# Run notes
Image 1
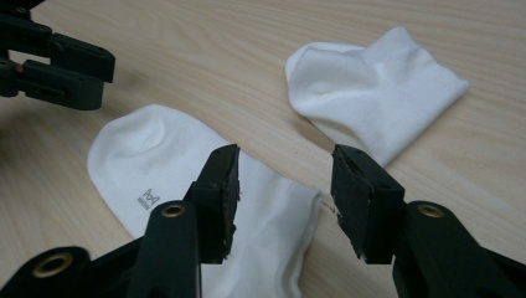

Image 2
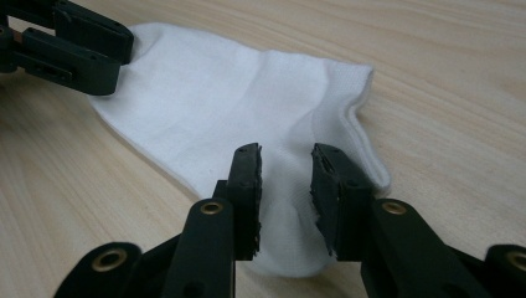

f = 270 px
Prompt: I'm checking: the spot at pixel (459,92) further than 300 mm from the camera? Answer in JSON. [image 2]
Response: {"estimate": false}

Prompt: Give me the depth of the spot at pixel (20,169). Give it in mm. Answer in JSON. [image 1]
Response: {"estimate_mm": 206}

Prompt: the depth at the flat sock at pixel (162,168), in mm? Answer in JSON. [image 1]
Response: {"estimate_mm": 176}

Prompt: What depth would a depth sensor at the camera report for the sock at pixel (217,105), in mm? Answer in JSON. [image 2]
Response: {"estimate_mm": 136}

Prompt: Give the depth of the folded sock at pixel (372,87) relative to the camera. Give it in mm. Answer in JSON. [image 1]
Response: {"estimate_mm": 163}

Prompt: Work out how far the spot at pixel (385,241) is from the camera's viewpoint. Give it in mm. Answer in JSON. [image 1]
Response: {"estimate_mm": 70}

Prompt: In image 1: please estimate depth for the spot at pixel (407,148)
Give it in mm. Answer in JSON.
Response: {"estimate_mm": 156}

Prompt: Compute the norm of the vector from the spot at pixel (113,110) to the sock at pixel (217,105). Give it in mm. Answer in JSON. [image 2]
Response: {"estimate_mm": 70}

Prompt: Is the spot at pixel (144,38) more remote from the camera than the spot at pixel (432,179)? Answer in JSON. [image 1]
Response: {"estimate": true}

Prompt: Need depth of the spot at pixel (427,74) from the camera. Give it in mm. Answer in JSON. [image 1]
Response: {"estimate_mm": 166}

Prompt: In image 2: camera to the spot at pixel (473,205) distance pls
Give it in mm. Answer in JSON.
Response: {"estimate_mm": 101}

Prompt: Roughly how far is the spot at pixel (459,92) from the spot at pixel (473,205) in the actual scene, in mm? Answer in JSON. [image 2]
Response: {"estimate_mm": 53}

